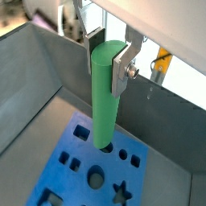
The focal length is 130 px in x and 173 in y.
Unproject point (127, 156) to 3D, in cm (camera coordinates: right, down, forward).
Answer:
(7.0, 10.5, 32.7)

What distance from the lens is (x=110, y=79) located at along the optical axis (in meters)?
0.136

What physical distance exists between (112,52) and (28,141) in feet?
1.235

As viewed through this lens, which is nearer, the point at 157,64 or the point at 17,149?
the point at 157,64

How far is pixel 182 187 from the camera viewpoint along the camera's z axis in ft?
1.112

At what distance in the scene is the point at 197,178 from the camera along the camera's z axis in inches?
13.35

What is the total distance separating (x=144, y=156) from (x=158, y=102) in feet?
0.372

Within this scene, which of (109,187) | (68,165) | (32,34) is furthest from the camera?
(32,34)

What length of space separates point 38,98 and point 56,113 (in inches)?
3.02

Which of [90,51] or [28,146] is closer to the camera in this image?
[90,51]

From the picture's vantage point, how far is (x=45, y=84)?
467 mm

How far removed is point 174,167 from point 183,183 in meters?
0.034

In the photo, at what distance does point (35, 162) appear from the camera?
14.25 inches

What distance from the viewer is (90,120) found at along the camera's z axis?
1.239 ft

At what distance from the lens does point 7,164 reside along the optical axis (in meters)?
0.356

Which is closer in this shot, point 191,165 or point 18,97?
point 191,165

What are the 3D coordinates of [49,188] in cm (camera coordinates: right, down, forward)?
(-11.7, 14.7, 28.5)

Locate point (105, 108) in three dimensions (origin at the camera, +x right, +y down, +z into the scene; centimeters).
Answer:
(0.7, 0.6, 16.7)

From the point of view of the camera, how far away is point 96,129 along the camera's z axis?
20.3 centimetres

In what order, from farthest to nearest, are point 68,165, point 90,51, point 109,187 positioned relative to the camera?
1. point 68,165
2. point 109,187
3. point 90,51

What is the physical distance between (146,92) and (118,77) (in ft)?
0.783

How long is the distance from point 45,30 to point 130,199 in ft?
1.528

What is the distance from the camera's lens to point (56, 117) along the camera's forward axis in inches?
17.27
